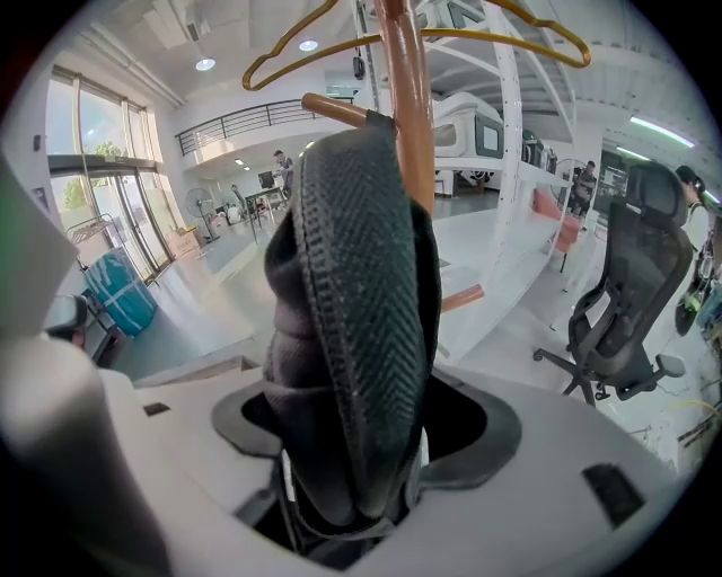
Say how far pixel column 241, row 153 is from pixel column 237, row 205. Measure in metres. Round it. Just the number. 1.68
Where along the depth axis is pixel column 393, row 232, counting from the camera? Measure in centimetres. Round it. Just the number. 5
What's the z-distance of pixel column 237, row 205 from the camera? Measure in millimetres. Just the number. 4265
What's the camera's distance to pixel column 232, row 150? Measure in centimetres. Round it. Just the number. 372
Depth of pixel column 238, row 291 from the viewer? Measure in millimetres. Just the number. 1441
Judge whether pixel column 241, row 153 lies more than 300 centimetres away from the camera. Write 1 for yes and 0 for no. 1
